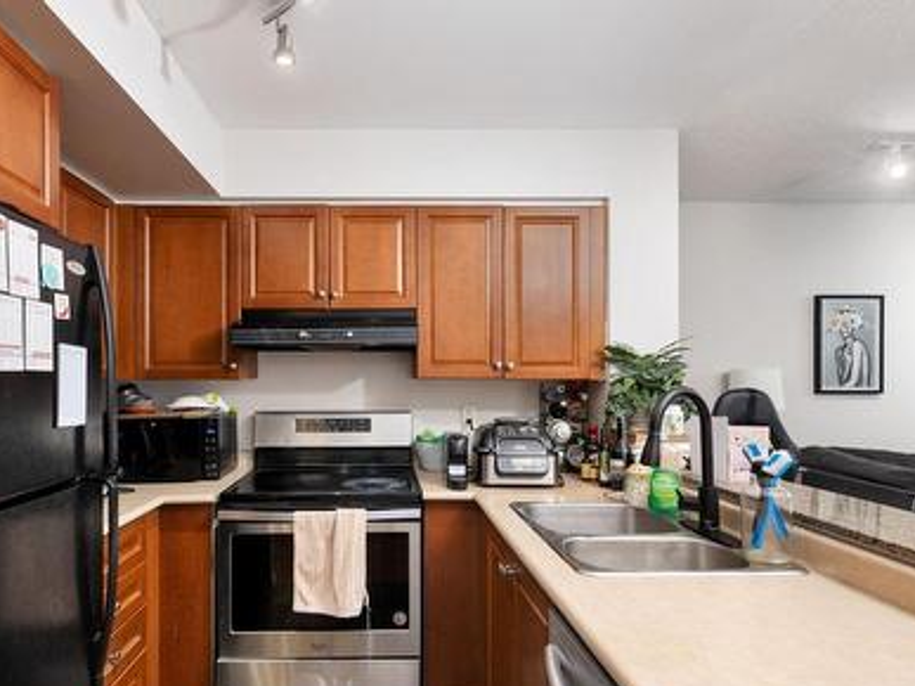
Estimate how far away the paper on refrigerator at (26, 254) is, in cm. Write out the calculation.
Opposite edges: (22, 223), (24, 296)
Actual span ≈ 14.1 cm
Span in pixels = √((24 - 22)² + (296 - 223)²) = 73 px
Focal length ≈ 520 px
Distance from the camera = focal length × actual span / span in pixels = 520 × 14.1 / 73 = 100.4 cm
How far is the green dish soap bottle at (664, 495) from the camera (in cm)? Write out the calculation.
Opposite edges: (664, 469), (664, 515)
Actual span ≈ 14.8 cm
Span in pixels = 515 - 469 = 46 px
Distance from the camera = focal length × actual span / span in pixels = 520 × 14.8 / 46 = 167.3 cm
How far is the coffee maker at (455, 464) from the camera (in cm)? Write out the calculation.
Opposite edges: (457, 432), (457, 490)
Actual span ≈ 24.0 cm
Span in pixels = 490 - 432 = 58 px
Distance from the camera = focal length × actual span / span in pixels = 520 × 24.0 / 58 = 215.2 cm
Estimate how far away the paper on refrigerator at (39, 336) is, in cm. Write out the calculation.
Opposite edges: (39, 301), (39, 372)
Actual span ≈ 14.3 cm
Span in pixels = 372 - 301 = 71 px
Distance from the camera = focal length × actual span / span in pixels = 520 × 14.3 / 71 = 104.7 cm
